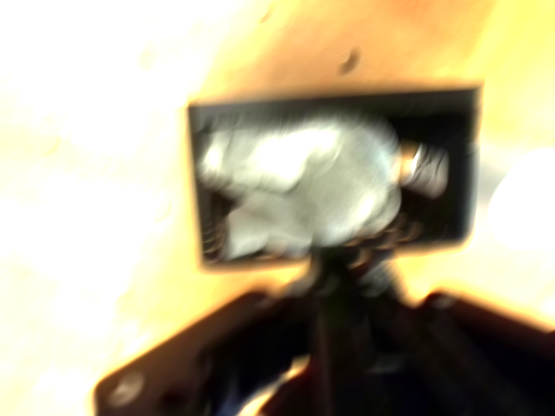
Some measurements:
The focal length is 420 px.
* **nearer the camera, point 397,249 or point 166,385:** point 166,385
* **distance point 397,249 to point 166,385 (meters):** 0.150
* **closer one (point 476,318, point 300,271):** point 476,318
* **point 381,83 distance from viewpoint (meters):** 0.324
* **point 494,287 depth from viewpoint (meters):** 0.382
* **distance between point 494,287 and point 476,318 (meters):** 0.303
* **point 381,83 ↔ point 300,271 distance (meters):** 0.159
